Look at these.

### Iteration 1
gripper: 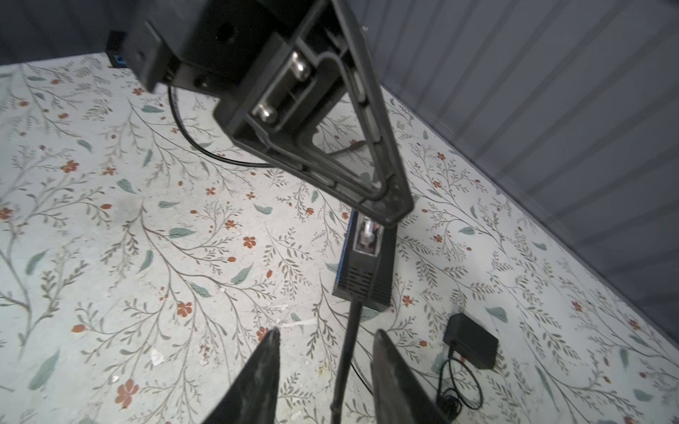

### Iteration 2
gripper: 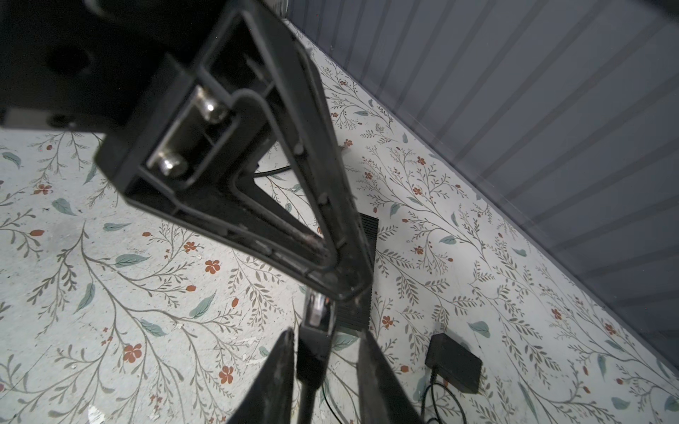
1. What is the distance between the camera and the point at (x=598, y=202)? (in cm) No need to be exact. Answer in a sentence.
The point at (x=598, y=202) lies at roughly 36cm from the camera.
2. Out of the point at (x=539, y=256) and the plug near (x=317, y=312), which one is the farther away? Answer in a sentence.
Of the point at (x=539, y=256) and the plug near (x=317, y=312), the one farther from the camera is the point at (x=539, y=256).
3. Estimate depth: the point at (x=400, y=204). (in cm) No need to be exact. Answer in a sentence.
From the lens, the point at (x=400, y=204) is about 39cm away.
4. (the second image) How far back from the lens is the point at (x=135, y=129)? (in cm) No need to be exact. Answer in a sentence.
The distance from the camera to the point at (x=135, y=129) is 7cm.
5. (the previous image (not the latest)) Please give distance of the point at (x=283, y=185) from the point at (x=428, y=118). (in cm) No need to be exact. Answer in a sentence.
Going straight from the point at (x=283, y=185) to the point at (x=428, y=118) covers 39cm.
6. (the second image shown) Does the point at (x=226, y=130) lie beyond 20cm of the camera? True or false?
False.
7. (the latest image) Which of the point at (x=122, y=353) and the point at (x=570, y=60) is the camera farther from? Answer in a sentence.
Between the point at (x=122, y=353) and the point at (x=570, y=60), the object deeper in the scene is the point at (x=570, y=60).
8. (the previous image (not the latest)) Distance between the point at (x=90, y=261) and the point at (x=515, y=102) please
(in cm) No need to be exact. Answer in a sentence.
From the point at (x=90, y=261) to the point at (x=515, y=102) it is 65cm.
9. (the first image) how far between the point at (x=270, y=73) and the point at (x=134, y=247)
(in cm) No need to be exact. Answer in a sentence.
In the real scene, the point at (x=270, y=73) and the point at (x=134, y=247) are separated by 29cm, point to point.
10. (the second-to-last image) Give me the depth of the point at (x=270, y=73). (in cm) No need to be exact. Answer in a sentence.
The distance between the lens and the point at (x=270, y=73) is 9cm.
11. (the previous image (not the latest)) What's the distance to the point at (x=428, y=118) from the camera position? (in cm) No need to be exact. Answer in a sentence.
Measured from the camera, the point at (x=428, y=118) is 56cm away.
